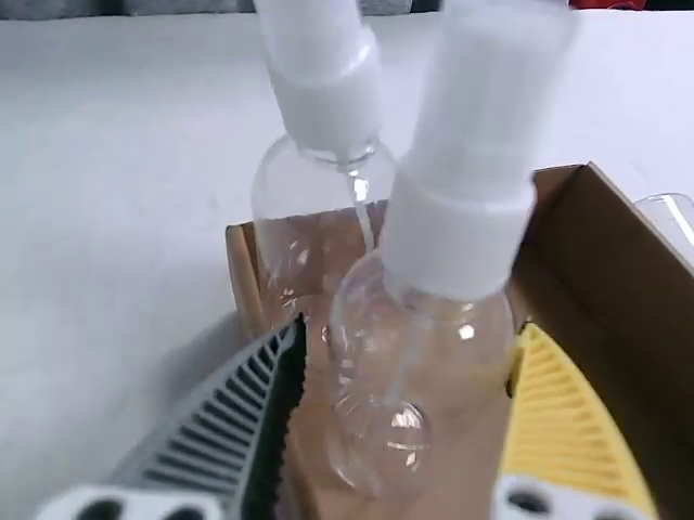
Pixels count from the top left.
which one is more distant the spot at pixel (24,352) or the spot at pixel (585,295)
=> the spot at pixel (585,295)
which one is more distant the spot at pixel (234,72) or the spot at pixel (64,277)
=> the spot at pixel (234,72)
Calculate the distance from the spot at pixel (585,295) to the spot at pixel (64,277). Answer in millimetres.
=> ~253 millimeters
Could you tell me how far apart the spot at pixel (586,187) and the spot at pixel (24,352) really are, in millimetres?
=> ~260 millimeters
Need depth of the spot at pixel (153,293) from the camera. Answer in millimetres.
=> ~233 millimeters
